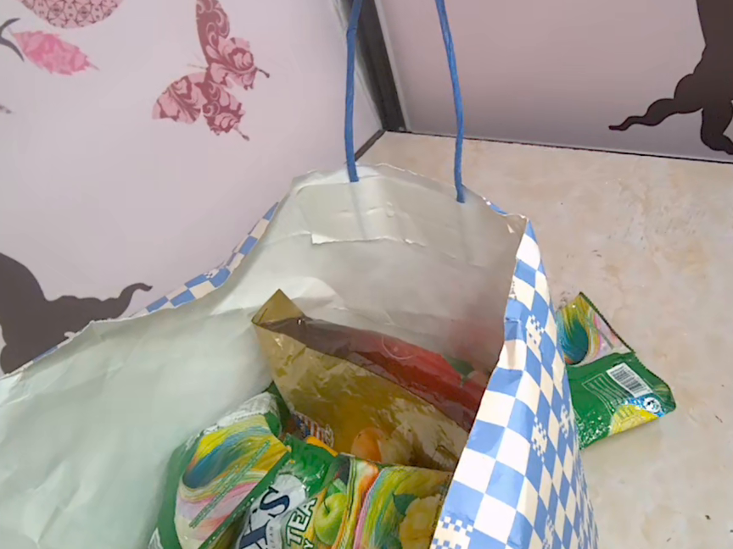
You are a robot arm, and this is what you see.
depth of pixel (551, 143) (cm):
86
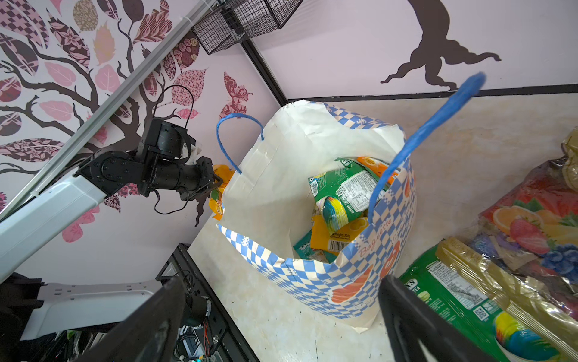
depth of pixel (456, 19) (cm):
43
